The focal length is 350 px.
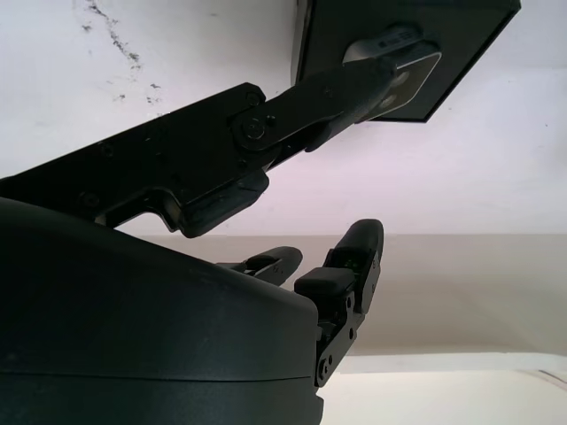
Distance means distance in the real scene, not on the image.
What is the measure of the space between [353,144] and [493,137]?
0.400 ft

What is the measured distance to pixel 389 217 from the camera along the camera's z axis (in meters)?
0.477

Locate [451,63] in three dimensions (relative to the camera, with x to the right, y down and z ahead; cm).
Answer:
(7.5, -7.0, 16.1)

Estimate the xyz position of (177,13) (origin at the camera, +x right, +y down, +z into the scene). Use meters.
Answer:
(-0.059, -0.104, 0.180)

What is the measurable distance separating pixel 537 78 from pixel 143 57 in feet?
0.835

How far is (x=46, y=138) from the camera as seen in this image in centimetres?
27.9

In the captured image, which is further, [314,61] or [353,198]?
[353,198]

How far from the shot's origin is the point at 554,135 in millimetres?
299

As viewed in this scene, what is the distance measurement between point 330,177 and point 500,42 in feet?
0.608

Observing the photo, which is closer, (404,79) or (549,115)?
(404,79)

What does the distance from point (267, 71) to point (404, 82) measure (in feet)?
0.302

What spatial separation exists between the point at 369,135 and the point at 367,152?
0.028 meters

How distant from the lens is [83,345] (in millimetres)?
49

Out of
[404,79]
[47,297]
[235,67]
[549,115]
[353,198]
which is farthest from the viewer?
[353,198]

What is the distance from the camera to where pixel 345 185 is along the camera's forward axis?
1.236ft

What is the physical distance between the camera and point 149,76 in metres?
0.219

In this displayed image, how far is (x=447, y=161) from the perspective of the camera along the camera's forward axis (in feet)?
1.094

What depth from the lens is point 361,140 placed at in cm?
28.9

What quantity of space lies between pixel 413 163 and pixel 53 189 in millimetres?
312

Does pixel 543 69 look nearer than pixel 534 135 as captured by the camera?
Yes

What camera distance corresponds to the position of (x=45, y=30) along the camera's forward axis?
0.618 feet

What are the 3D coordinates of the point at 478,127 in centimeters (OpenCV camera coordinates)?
(15.5, -7.1, 28.6)

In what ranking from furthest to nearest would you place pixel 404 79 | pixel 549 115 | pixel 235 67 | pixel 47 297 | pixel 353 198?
pixel 353 198, pixel 549 115, pixel 235 67, pixel 404 79, pixel 47 297
